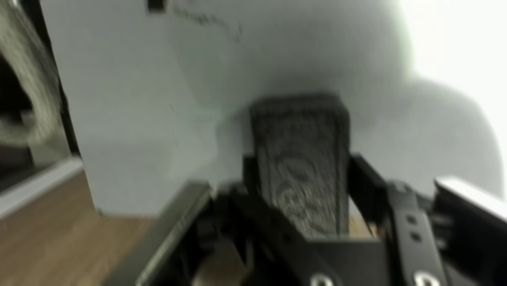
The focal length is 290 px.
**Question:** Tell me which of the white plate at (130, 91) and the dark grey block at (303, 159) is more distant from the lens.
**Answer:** It's the white plate.

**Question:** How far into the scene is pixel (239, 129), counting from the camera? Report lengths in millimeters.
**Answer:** Its depth is about 181 mm.

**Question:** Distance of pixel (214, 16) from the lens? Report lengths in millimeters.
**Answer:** The camera is 164 mm from pixel (214, 16).

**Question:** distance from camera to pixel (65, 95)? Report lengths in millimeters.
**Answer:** 189 mm.

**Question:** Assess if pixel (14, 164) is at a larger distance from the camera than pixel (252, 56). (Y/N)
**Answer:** Y

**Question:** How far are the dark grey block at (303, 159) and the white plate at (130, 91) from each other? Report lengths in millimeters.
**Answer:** Looks like 115 mm.

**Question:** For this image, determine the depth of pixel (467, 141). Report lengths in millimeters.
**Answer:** Pixel (467, 141) sits about 166 mm away.

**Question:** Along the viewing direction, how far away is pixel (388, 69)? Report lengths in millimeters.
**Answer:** Roughly 161 mm.

